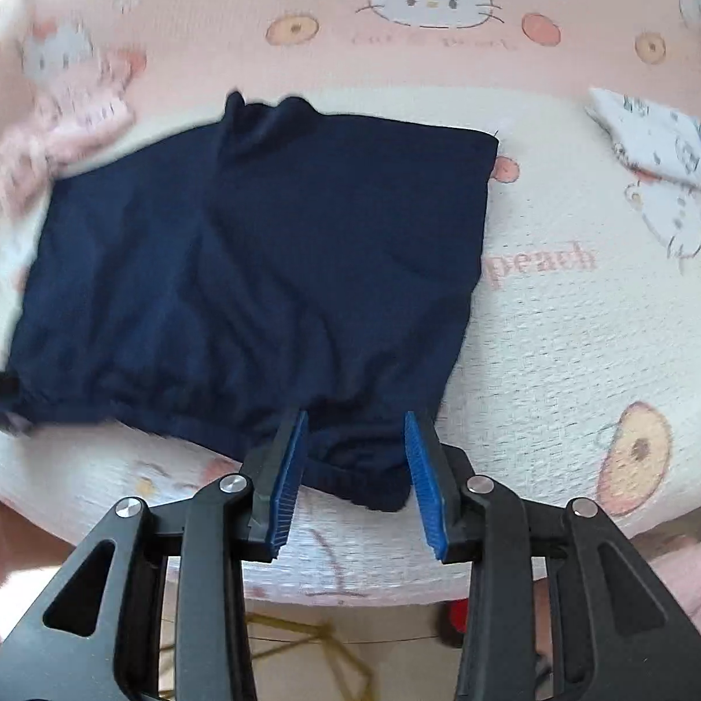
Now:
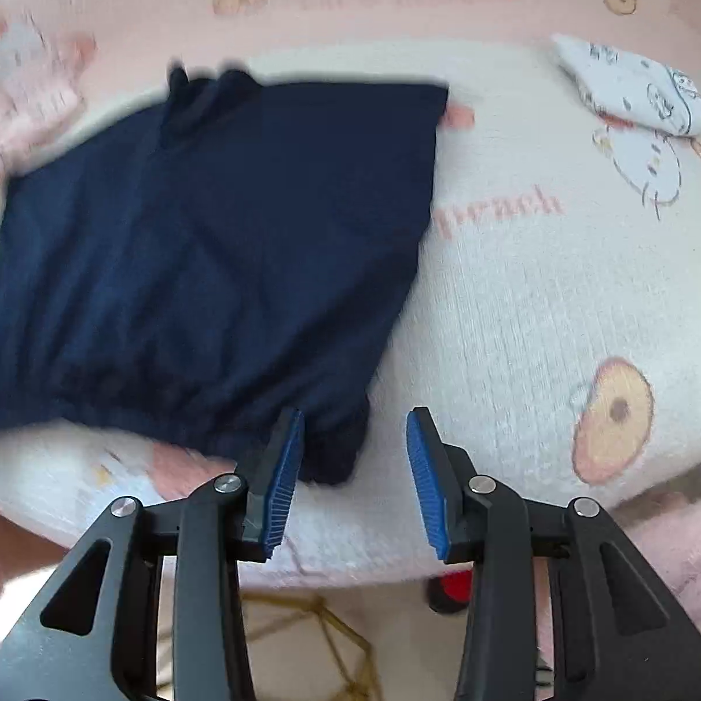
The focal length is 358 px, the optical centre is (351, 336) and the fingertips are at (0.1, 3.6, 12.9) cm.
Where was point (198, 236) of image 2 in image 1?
[257, 259]
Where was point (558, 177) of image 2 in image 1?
[594, 232]
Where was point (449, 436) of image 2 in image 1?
[492, 470]
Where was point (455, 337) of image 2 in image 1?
[501, 381]
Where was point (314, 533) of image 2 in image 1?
[361, 555]
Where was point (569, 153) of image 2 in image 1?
[603, 208]
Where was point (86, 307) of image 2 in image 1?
[140, 315]
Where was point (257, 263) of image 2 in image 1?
[315, 292]
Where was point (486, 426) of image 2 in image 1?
[524, 462]
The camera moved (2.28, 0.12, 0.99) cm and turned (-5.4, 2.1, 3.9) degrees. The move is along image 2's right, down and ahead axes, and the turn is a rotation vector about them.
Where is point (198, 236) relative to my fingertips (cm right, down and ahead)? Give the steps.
Match in image 1: (257, 259)
Lens distortion: too large to triangulate
Depth ≈ 17.4 cm
Right of the camera ≈ -8.2 cm
Down from the camera ≈ -5.3 cm
Offset = (right, down, depth) - fingertips = (-8.2, -5.3, 17.4) - (0.1, 3.6, 12.9) = (-8.3, -8.9, 4.5) cm
If I closed now, would that point be between the fingertips? no
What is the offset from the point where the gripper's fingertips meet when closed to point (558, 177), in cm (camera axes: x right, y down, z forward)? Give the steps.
Match in image 1: (594, 232)
Lens distortion: too large to triangulate
Depth ≈ 19.6 cm
Right of the camera ≈ 14.1 cm
Down from the camera ≈ -10.8 cm
Offset = (right, down, depth) - fingertips = (14.1, -10.8, 19.6) - (0.1, 3.6, 12.9) = (14.0, -14.4, 6.7) cm
If I closed now, would that point be between the fingertips? no
